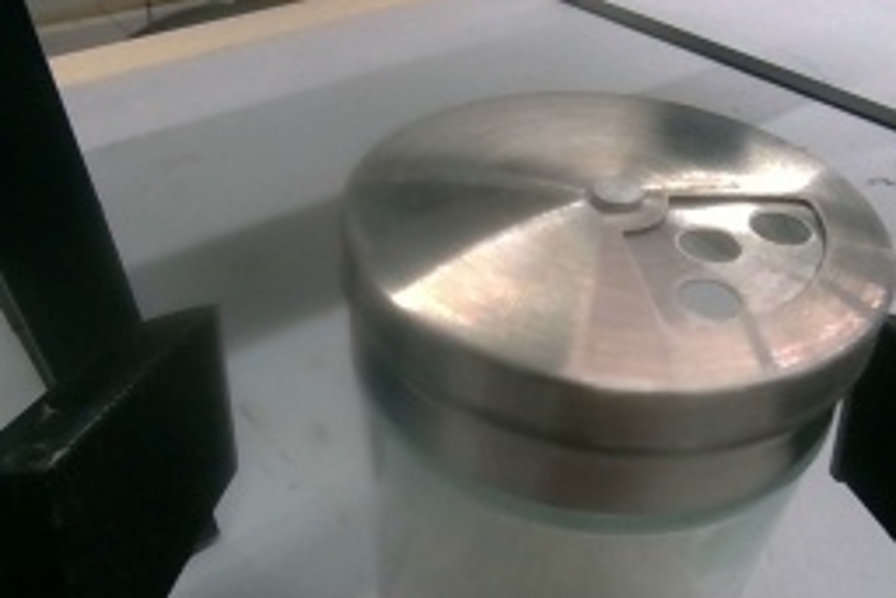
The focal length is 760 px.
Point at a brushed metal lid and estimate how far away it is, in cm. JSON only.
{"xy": [621, 271], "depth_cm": 6.0}
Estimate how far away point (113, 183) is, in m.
0.26
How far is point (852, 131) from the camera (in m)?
0.31
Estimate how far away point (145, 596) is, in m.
0.08
